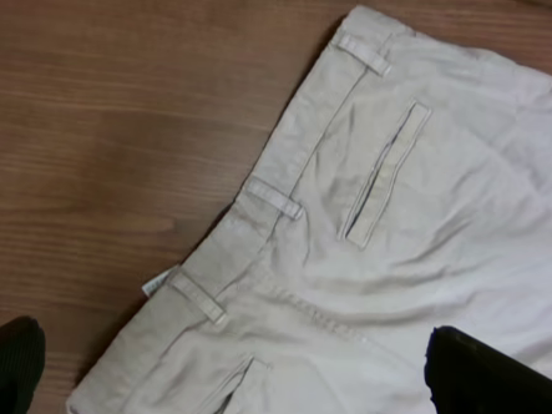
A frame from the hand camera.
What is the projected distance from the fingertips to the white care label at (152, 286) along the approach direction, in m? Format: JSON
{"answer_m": 0.202}
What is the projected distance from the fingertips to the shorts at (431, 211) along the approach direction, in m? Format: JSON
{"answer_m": 0.254}
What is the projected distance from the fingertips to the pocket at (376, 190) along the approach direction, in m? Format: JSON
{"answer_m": 0.258}
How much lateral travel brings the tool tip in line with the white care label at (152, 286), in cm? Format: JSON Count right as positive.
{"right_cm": -7.2}
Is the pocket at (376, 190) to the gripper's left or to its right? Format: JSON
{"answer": "right"}
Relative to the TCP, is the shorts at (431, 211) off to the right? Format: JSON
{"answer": true}
